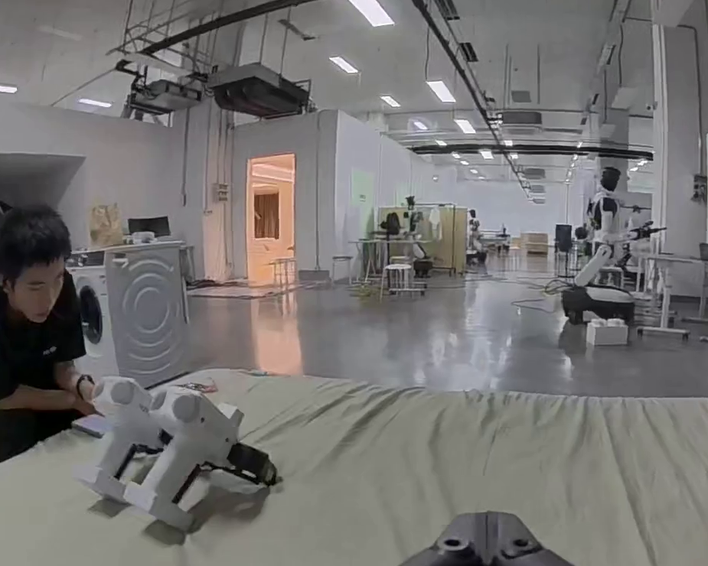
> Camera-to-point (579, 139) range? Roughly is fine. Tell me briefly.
The depth is 6.5m.
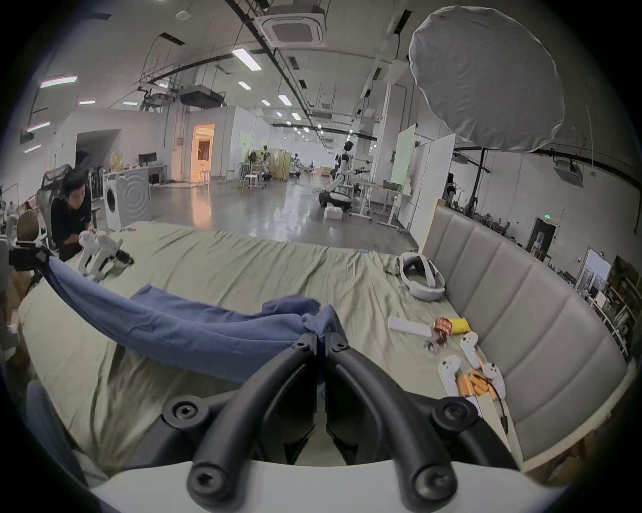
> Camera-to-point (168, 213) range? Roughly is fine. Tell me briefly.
The depth is 2.7m.
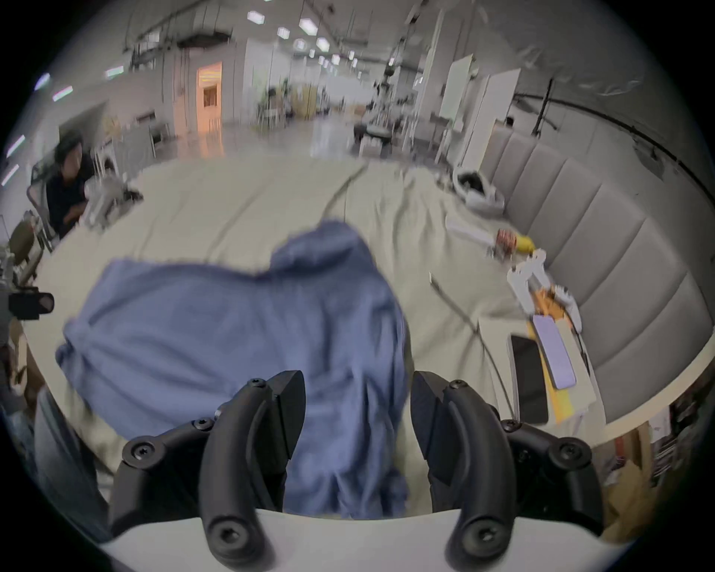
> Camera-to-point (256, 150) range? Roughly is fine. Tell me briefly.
The depth is 2.8m.
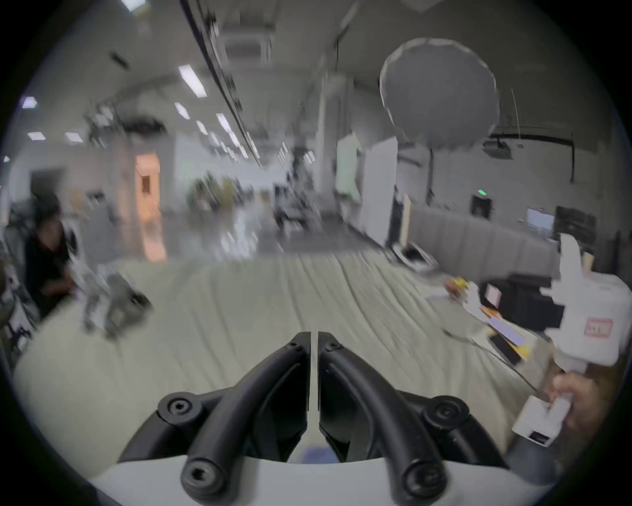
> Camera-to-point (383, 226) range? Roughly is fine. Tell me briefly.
The depth is 2.9m.
